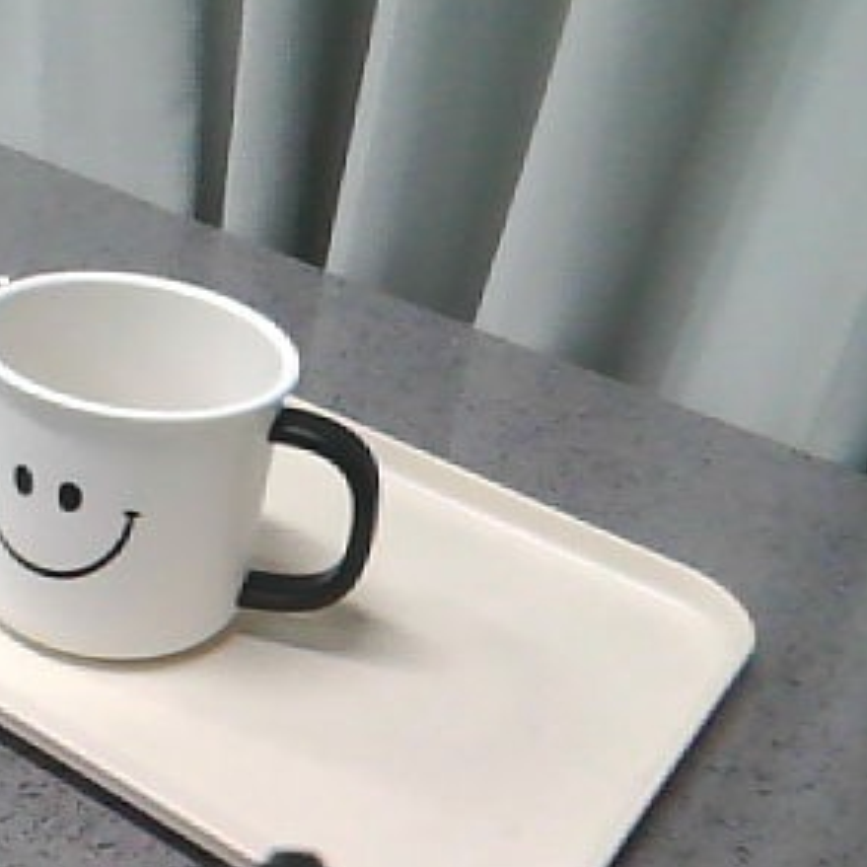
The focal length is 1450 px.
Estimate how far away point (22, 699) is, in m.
0.408
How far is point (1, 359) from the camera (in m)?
0.419
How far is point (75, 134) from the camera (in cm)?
77.4
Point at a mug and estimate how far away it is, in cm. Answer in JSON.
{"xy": [137, 578], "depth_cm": 40.3}
